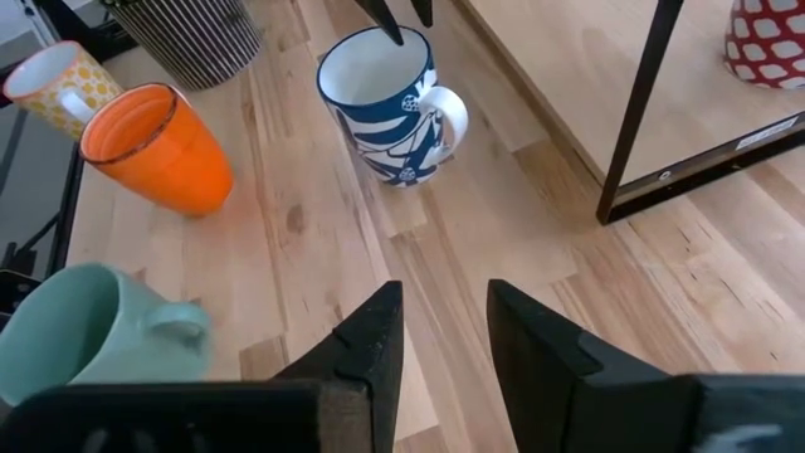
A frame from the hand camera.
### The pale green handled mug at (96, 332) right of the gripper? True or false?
False.

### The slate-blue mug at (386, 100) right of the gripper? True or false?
False.

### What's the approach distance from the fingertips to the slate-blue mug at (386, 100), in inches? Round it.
7 inches.

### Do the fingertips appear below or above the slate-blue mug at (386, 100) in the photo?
Below.

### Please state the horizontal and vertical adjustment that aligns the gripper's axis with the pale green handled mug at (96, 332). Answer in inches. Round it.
10 inches to the left and 5 inches down.

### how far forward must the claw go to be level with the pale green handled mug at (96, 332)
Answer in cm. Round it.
16 centimetres.

